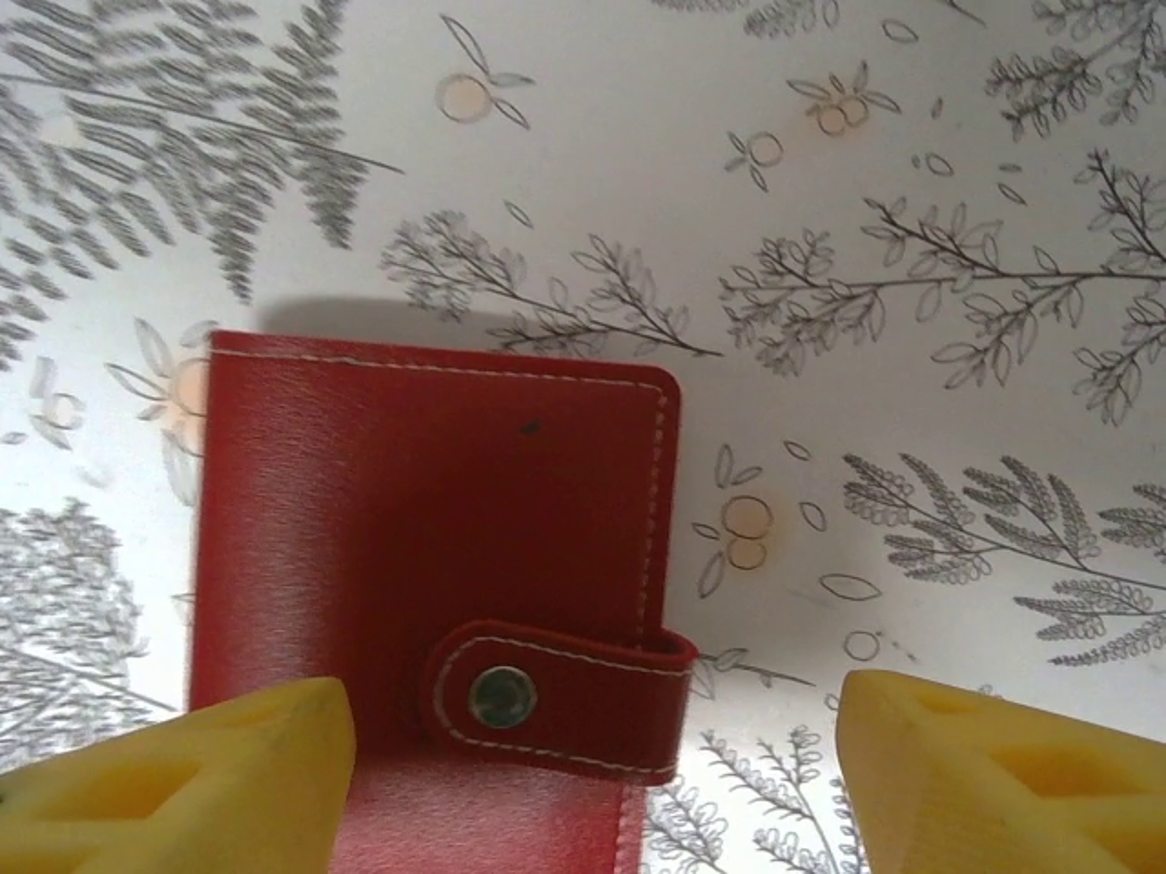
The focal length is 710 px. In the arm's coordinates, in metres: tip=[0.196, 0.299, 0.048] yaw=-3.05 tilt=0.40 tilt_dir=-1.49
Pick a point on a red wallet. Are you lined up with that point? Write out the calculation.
Red wallet: at (434, 527)
Going straight down, the gripper lands at: (597, 698)
Gap right in the image ≈ -0.022 m
Gap up in the image ≈ 0.023 m
Image right, in the arm's axes = (cos(yaw), sin(yaw)) = (cos(-3.05), sin(-3.05)) = (-0.996, -0.091)
Image up, in the arm's axes = (-sin(yaw), cos(yaw)) = (0.091, -0.996)
Move = gap right * image right + gap up * image up = -0.022 * (-0.996, -0.091) + 0.023 * (0.091, -0.996) = (0.024, -0.021) m
Goal = tip + move = (0.196, 0.299) + (0.024, -0.021) = (0.220, 0.278) m
Length of the move = sqrt(0.024^2 + (-0.021)^2) = 0.032 m
Lined up (within 0.02 m)? 0.032 >= 0.02, so no
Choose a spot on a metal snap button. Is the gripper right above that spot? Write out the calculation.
Metal snap button: at (503, 696)
Going straight down, the gripper lands at: (597, 698)
Gap right in the image ≈ -0.013 m
Gap up in the image ≈ 0.000 m
Image right, in the arm's axes = (cos(yaw), sin(yaw)) = (cos(-3.05), sin(-3.05)) = (-0.996, -0.091)
Image up, in the arm's axes = (-sin(yaw), cos(yaw)) = (0.091, -0.996)
Move = gap right * image right + gap up * image up = -0.013 * (-0.996, -0.091) + 0.000 * (0.091, -0.996) = (0.013, 0.001) m
Goal = tip + move = (0.196, 0.299) + (0.013, 0.001) = (0.209, 0.300) m
Length of the move = sqrt(0.013^2 + 0.001^2) = 0.013 m
Lined up (within 0.02 m)? 0.013 < 0.02, so yes
